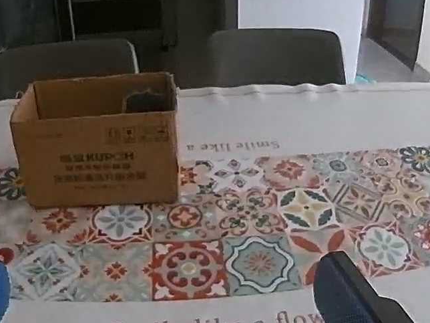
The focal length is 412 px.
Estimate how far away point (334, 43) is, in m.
0.986
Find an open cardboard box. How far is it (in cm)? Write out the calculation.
Pixel: (99, 142)
Opposite edges: (12, 143), (176, 136)
Size in pixels = √((176 - 12)² + (143 - 136)²) = 164 px
Physical size ≈ 22.9 cm
Distance = focal length · physical size / size in pixels = 412 · 22.9 / 164 = 57.5 cm
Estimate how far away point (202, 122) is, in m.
0.822
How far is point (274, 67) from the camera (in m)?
0.991
